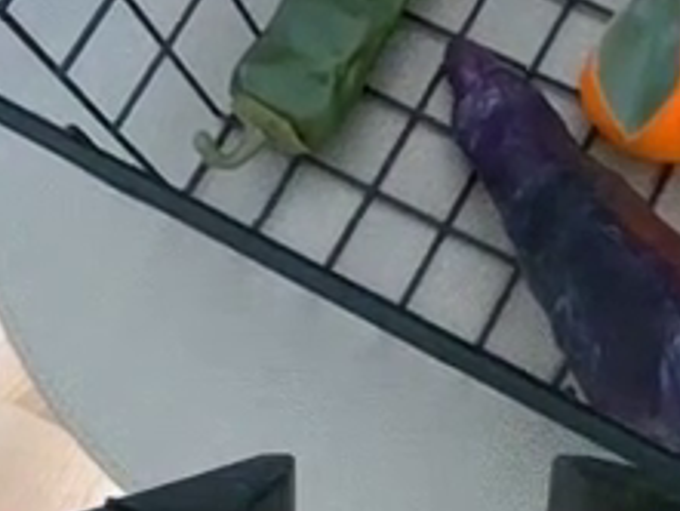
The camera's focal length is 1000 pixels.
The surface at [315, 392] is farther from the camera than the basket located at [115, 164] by 11.1 centimeters.
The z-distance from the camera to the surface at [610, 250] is 24.0 centimeters.
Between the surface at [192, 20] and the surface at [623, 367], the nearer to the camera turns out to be the surface at [623, 367].
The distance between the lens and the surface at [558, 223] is 26.3 centimeters.
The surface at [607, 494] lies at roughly 9.1 centimeters from the camera.
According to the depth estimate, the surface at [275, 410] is 29.9 centimeters from the camera.
